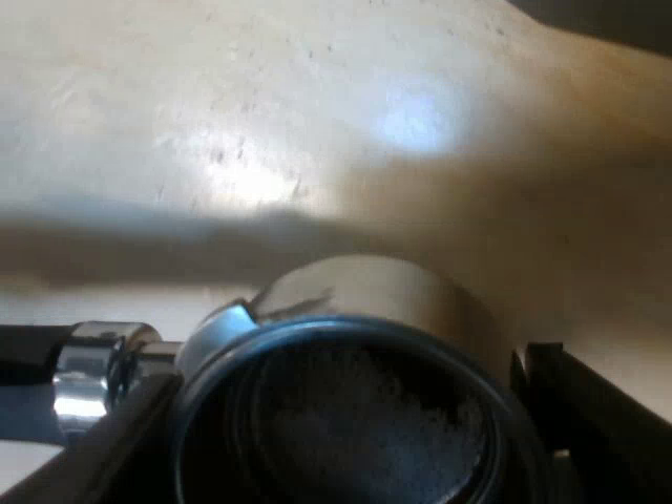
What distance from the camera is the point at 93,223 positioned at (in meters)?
0.186

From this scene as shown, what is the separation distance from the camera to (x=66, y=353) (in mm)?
129

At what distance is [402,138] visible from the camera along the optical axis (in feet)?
0.517

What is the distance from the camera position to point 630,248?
154 mm

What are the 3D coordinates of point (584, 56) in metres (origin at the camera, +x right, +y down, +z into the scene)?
(0.053, -0.046, 0.142)

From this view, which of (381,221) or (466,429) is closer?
(466,429)

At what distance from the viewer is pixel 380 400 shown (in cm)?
11.9

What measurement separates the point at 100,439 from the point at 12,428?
64 mm

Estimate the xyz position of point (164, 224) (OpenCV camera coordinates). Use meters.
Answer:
(-0.051, -0.011, 0.181)

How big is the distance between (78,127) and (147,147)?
0.021 m

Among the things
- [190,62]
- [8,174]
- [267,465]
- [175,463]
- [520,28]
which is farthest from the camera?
[8,174]

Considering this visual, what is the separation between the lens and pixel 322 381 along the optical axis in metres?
0.119

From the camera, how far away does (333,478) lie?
0.401 ft

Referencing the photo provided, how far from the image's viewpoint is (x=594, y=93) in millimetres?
144

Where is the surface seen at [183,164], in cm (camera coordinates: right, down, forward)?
(-4.4, -2.7, 17.4)

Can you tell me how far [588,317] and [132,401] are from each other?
115 millimetres

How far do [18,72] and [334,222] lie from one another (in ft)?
0.315

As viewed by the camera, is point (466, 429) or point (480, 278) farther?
point (480, 278)

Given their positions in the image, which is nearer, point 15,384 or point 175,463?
point 175,463

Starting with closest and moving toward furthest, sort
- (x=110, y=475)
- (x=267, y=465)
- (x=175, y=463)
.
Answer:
(x=110, y=475) → (x=175, y=463) → (x=267, y=465)

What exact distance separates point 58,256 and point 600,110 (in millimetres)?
154

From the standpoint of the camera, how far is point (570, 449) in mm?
93

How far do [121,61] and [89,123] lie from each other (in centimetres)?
2.0
